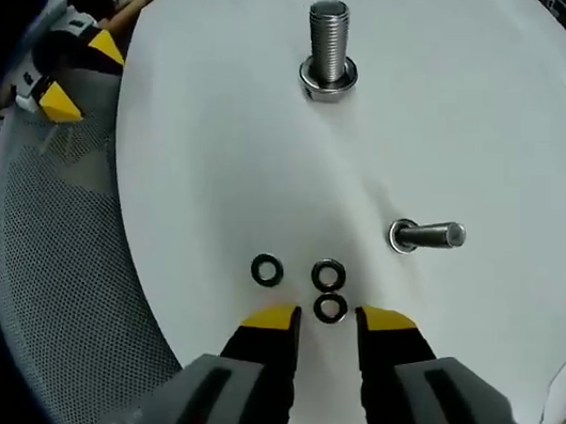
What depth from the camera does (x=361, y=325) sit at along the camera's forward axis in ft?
0.279

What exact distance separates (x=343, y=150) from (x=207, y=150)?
0.091 meters

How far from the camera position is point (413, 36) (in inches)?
5.08

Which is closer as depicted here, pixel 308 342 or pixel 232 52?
pixel 308 342

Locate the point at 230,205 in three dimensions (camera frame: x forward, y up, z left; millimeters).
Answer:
(139, 4, 33)

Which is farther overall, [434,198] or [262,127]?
[262,127]

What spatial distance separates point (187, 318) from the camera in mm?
138

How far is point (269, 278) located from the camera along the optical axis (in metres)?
0.130

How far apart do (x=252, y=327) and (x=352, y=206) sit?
85 millimetres

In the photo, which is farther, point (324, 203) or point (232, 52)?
point (232, 52)

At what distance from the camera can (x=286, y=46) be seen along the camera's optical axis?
0.483 feet

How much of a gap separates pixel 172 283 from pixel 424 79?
0.786 ft

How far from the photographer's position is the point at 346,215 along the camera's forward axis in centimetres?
12.6

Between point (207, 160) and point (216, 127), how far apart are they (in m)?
0.025

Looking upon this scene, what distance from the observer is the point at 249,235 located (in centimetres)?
13.5

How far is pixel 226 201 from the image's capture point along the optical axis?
140 mm

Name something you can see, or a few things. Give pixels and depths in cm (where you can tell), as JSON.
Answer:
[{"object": "white counter", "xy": [497, 94]}, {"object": "small stud", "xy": [427, 236], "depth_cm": 7.6}, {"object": "large stud", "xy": [329, 49], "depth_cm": 9.3}, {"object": "mesh chair", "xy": [59, 276]}]

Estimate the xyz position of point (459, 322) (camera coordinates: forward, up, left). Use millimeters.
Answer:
(103, -76, -115)
